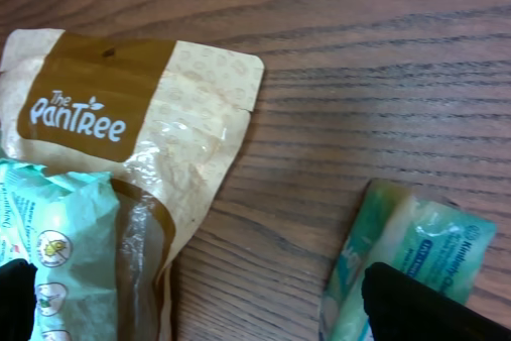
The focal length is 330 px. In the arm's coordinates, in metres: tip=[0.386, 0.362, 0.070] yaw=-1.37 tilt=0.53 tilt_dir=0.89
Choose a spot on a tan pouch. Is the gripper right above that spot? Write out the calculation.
Tan pouch: at (131, 108)
Going straight down, the gripper lands at: (259, 224)
Gap right in the picture ≈ -0.051 m
Gap up in the picture ≈ 0.055 m
Picture right, in the arm's axes = (cos(yaw), sin(yaw)) = (cos(-1.37), sin(-1.37)) = (0.199, -0.980)
Picture up, in the arm's axes = (-sin(yaw), cos(yaw)) = (0.980, 0.199)
Move = gap right * picture right + gap up * picture up = -0.051 * (0.199, -0.980) + 0.055 * (0.980, 0.199) = (0.044, 0.061) m
Target = tip + move = (0.386, 0.362) + (0.044, 0.061) = (0.430, 0.423) m
Length of the move = sqrt(0.044^2 + 0.061^2) = 0.075 m
Lined up (within 0.02 m)? 0.075 >= 0.02, so no
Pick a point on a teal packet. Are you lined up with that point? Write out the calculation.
Teal packet: at (50, 213)
Going straight down, the gripper lands at: (259, 224)
Gap right in the picture ≈ -0.055 m
Gap up in the picture ≈ 0.015 m
Picture right, in the arm's axes = (cos(yaw), sin(yaw)) = (cos(-1.37), sin(-1.37)) = (0.199, -0.980)
Picture up, in the arm's axes = (-sin(yaw), cos(yaw)) = (0.980, 0.199)
Move = gap right * picture right + gap up * picture up = -0.055 * (0.199, -0.980) + 0.015 * (0.980, 0.199) = (0.004, 0.057) m
Target = tip + move = (0.386, 0.362) + (0.004, 0.057) = (0.390, 0.419) m
Length of the move = sqrt(0.004^2 + 0.057^2) = 0.057 m
Lined up (within 0.02 m)? 0.057 >= 0.02, so no
